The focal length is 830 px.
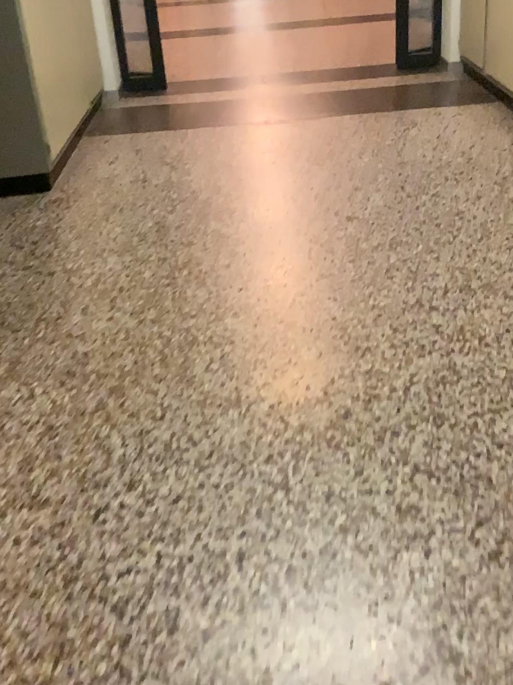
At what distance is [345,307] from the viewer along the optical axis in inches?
117

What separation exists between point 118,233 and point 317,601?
2377mm

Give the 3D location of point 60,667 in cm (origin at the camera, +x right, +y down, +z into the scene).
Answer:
(-39, 64, 169)

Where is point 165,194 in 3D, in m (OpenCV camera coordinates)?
(-0.46, -0.75, 4.21)

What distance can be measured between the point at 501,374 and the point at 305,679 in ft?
3.98

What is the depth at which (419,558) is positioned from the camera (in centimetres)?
188

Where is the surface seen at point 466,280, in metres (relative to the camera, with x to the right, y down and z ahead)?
(0.78, -0.23, 3.07)

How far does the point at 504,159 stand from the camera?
14.1 feet

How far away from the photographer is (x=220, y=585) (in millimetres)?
1851

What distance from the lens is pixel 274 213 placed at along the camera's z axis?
385 centimetres

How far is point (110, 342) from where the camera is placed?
113 inches

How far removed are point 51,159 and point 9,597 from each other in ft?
10.3

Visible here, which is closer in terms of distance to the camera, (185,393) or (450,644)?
(450,644)

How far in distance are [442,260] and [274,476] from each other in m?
1.44

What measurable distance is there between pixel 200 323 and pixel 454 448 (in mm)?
1096

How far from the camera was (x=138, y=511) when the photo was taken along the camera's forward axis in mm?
2091

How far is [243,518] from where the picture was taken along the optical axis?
6.68ft

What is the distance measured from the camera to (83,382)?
2.65 meters

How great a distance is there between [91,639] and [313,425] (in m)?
0.88
